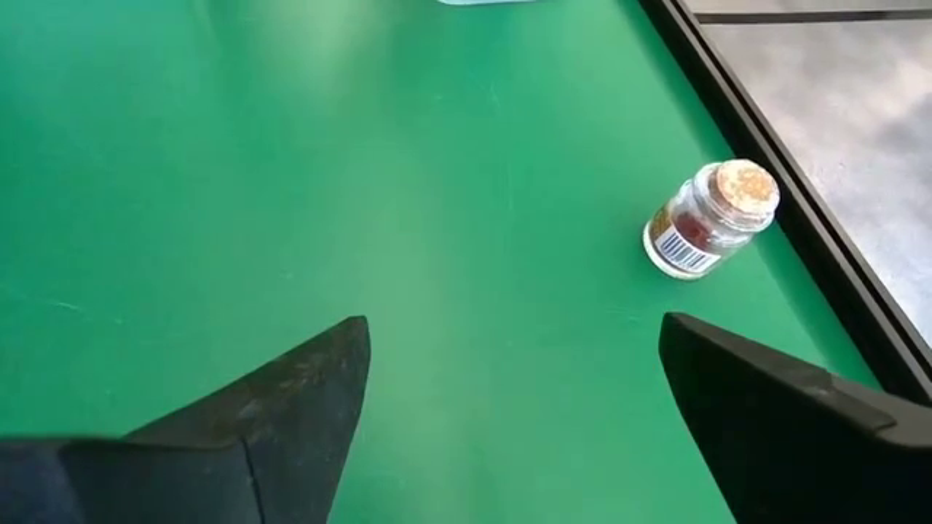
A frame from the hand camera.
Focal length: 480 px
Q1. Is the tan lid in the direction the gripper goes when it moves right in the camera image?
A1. yes

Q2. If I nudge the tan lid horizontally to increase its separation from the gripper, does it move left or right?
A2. right

